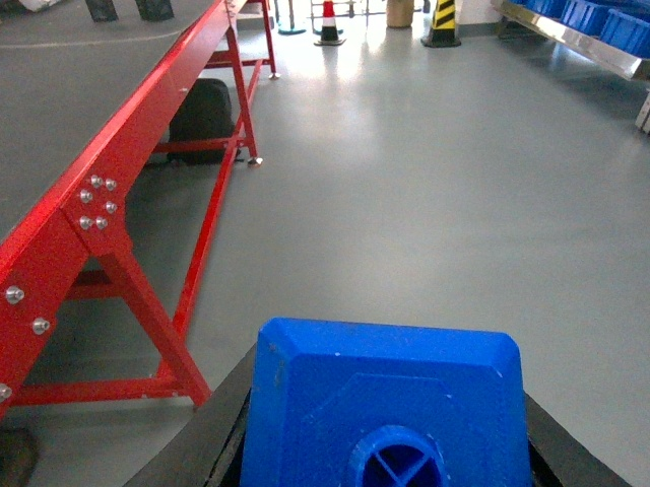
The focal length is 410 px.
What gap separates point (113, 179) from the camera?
677 mm

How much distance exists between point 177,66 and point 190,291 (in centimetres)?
65.6

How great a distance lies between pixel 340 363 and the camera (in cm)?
6.2

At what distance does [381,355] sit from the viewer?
0.062m

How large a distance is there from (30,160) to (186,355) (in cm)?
51.5

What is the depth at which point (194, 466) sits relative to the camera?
61 millimetres

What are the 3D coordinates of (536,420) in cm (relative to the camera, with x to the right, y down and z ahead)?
(3.6, 3.0, 7.2)

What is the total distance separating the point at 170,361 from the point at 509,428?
3.225 ft

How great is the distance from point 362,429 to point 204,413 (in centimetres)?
2.9

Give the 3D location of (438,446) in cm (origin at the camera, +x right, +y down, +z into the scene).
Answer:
(1.6, 3.0, 6.2)

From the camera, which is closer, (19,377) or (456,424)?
(456,424)

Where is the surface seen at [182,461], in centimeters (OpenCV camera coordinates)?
(-2.3, 3.2, 6.2)

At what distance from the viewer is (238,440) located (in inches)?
2.63

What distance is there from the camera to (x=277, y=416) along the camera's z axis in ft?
0.203

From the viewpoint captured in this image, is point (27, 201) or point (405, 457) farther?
point (27, 201)

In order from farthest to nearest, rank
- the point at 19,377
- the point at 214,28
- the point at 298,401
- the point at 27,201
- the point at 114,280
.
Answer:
the point at 214,28 → the point at 114,280 → the point at 27,201 → the point at 19,377 → the point at 298,401

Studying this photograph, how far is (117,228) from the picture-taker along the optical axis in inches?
26.26

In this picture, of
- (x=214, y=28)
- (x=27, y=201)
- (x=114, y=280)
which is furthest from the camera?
(x=214, y=28)

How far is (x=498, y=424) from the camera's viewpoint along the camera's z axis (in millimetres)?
63

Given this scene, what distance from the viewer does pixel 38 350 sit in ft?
1.538

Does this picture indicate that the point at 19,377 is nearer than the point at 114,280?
Yes

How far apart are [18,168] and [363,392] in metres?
0.755
